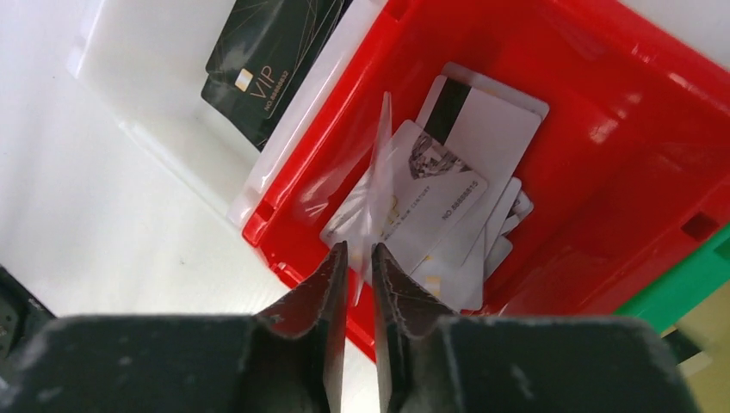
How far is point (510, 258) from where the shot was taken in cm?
19.1

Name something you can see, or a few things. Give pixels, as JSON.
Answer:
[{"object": "silver card", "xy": [379, 163]}]

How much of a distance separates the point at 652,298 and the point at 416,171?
0.110m

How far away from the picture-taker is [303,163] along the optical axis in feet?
0.465

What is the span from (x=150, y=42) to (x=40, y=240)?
0.252m

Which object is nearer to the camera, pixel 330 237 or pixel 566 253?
pixel 566 253

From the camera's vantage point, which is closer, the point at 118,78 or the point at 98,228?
the point at 118,78

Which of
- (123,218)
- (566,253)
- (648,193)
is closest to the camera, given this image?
(648,193)

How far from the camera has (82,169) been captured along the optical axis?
29.5 cm

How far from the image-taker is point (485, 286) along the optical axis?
0.641 ft

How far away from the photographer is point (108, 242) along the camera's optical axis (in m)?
0.300

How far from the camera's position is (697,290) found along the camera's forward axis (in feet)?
0.351

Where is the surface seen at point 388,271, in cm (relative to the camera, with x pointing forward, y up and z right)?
(10.9, -1.9, 0.7)

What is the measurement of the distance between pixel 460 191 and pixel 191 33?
174mm

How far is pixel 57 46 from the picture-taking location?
28.1 cm

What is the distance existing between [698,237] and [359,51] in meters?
0.117

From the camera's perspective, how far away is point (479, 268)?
0.190 m

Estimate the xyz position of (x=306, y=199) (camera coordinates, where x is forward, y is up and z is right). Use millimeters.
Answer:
(163, 4, -25)
